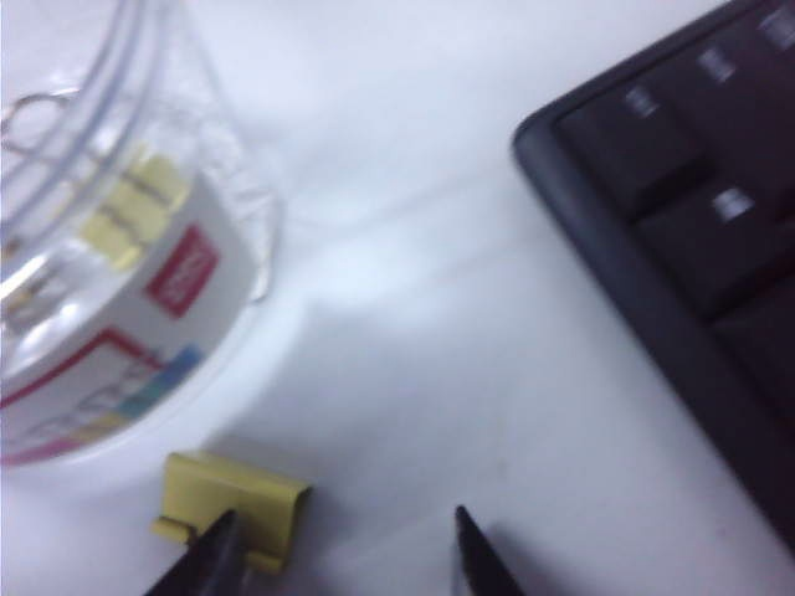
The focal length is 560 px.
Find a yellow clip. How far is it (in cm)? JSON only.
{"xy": [208, 484], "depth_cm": 10.4}
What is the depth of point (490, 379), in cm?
11.8
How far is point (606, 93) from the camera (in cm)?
12.0
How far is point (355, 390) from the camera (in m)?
0.118
